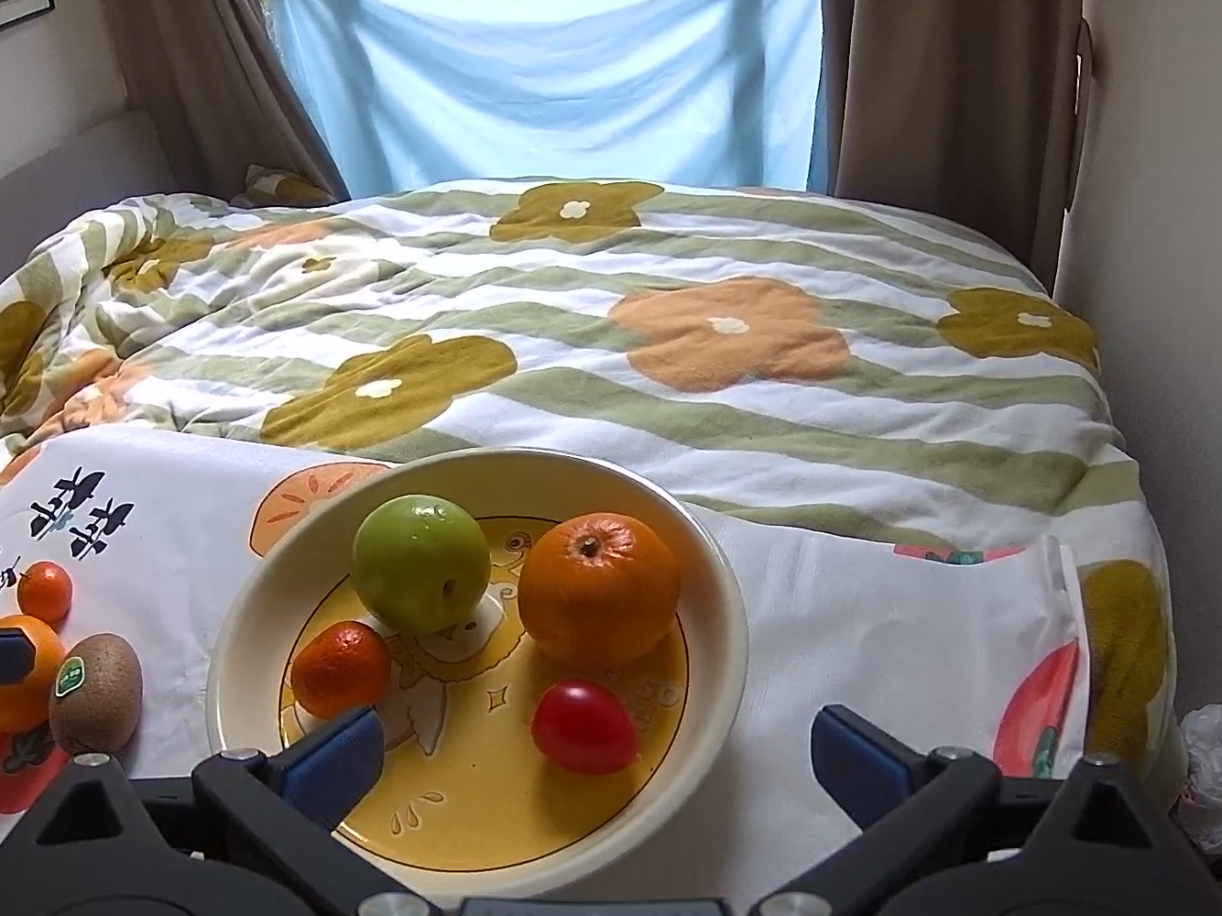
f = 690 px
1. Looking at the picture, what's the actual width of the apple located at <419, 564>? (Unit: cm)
About 5.6 centimetres, judging by the image.
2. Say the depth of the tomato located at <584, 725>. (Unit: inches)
Roughly 8.3 inches from the viewpoint.
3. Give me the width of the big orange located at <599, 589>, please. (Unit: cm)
That'd be about 5.9 centimetres.
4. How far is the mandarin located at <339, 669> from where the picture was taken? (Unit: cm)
Maybe 22.5 centimetres.
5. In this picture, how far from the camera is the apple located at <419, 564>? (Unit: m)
Looks like 0.246 metres.
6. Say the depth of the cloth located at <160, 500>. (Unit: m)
Estimated at 0.368 metres.
